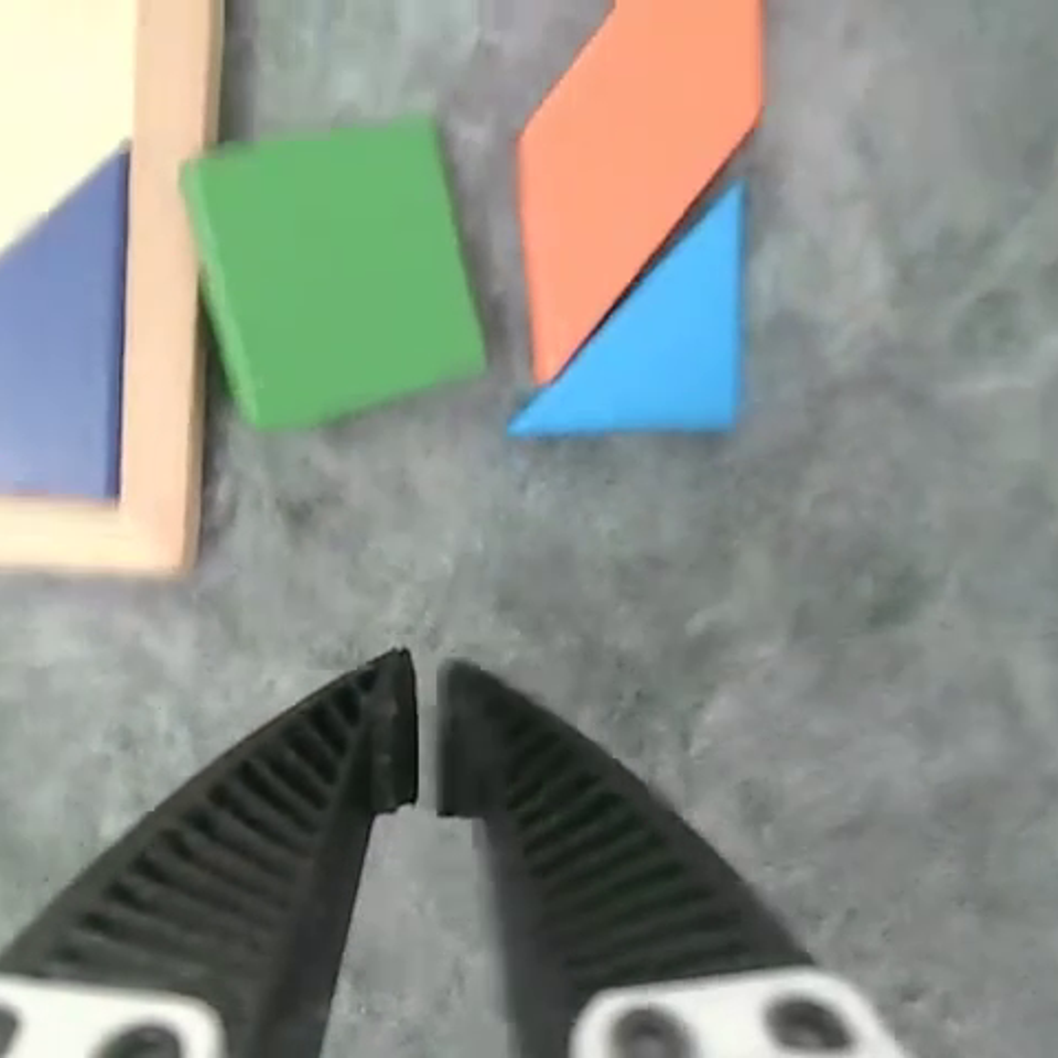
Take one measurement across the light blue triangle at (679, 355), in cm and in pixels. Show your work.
True size ≈ 2.4 cm
Endpoints: (621, 302), (738, 409)
Size in the image = √((738 − 621)² + (409 − 302)²) = 159 px
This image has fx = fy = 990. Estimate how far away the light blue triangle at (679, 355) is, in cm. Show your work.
Distance from the camera = focal length × true size / size in the image = 990 × 2.4 / 159 = 14.9 cm
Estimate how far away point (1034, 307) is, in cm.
16.0
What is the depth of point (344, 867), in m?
0.103
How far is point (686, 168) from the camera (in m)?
0.143
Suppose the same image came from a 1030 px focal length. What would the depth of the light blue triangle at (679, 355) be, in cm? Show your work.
Distance from the camera = focal length × true size / size in the image = 1030 × 2.4 / 159 = 15.5 cm
